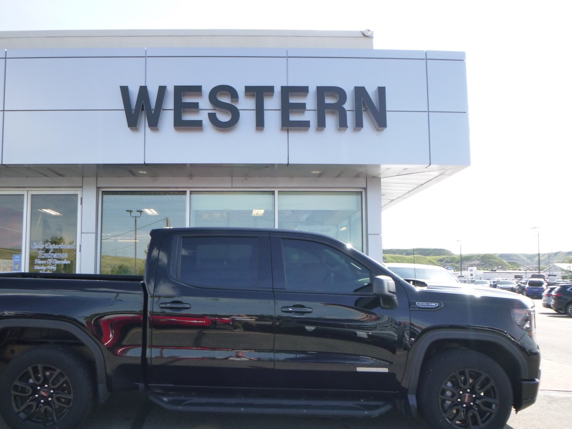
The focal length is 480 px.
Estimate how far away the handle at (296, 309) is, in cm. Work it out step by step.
Endpoints: (280, 309), (312, 309)
True size ≈ 28.1 cm
Size in pixels = 312 - 280 = 32 px
Distance from the camera = focal length * true size / size in pixels = 480 * 28.1 / 32 = 421.5 cm
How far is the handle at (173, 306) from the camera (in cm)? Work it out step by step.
Endpoints: (159, 305), (190, 306)
True size ≈ 28.1 cm
Size in pixels = sqrt((190 - 159)^2 + (306 - 305)^2) = 31 px
Distance from the camera = focal length * true size / size in pixels = 480 * 28.1 / 31 = 435.1 cm
